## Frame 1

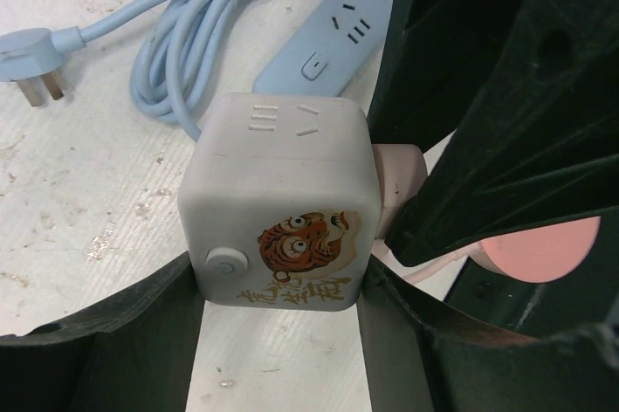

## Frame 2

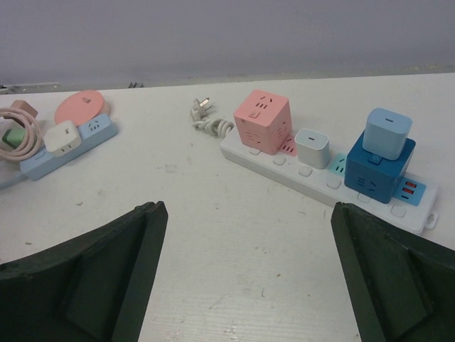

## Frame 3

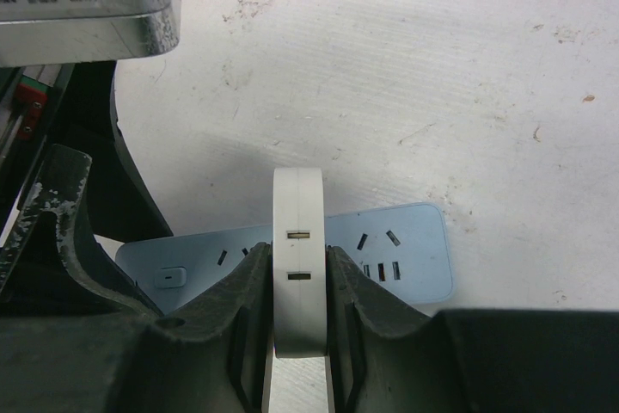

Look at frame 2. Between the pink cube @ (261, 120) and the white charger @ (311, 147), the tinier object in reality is the white charger.
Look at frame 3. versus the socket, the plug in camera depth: closer
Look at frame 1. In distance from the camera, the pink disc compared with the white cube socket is farther.
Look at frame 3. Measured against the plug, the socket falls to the right in the image.
